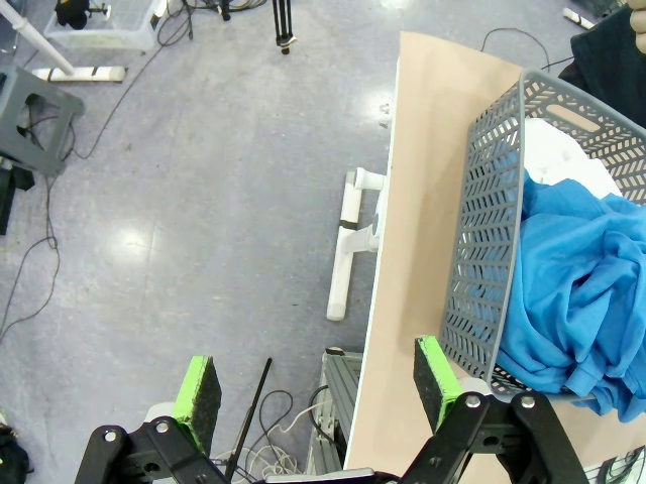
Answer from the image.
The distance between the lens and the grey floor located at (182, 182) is 122.2 cm.
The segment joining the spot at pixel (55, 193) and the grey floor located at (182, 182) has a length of 56.9 cm.
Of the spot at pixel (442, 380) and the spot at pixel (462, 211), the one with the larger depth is the spot at pixel (462, 211).
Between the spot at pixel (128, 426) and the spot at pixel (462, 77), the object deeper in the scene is the spot at pixel (128, 426).
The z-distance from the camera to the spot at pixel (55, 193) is 116.7 cm.
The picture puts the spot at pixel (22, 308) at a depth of 114.3 cm.
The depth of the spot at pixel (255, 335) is 123.6 cm.
